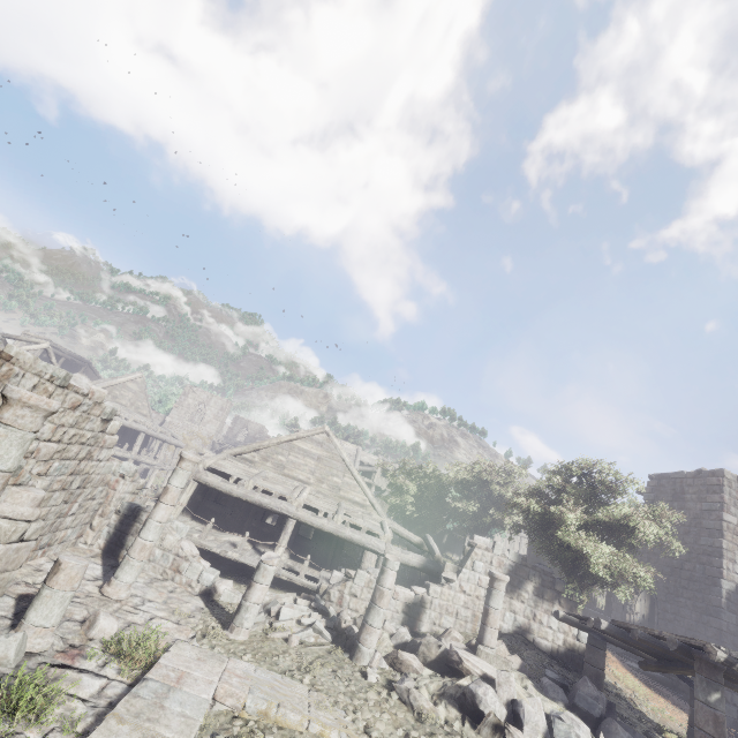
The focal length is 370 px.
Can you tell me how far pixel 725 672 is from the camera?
8.78 m

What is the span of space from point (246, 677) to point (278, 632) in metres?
3.04

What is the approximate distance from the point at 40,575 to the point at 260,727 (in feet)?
23.0

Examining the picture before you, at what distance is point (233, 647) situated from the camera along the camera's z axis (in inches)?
370

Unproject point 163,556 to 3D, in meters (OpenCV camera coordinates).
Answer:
(-6.99, 6.37, 12.54)

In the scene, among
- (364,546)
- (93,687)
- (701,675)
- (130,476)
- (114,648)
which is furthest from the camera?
(364,546)

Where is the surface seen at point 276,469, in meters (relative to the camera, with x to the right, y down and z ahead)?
(-4.66, 5.06, 18.52)

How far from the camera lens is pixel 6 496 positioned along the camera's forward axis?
7738mm

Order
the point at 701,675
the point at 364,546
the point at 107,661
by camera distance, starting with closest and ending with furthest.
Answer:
the point at 107,661, the point at 701,675, the point at 364,546

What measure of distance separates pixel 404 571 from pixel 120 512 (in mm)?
15379

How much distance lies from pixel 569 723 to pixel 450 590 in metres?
5.36

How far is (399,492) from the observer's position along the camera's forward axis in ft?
93.0

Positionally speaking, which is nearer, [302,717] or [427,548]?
[302,717]

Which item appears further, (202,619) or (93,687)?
(202,619)

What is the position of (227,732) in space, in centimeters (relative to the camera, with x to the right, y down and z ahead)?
(-250, 645, 654)

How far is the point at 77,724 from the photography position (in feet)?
17.0

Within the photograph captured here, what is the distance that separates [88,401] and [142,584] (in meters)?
5.99

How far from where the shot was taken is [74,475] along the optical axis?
10.2 meters

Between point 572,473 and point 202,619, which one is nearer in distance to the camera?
point 202,619

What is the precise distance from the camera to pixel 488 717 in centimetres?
817

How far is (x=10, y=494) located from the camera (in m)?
7.77

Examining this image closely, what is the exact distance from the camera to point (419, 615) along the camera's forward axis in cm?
1311

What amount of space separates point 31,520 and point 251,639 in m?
6.14
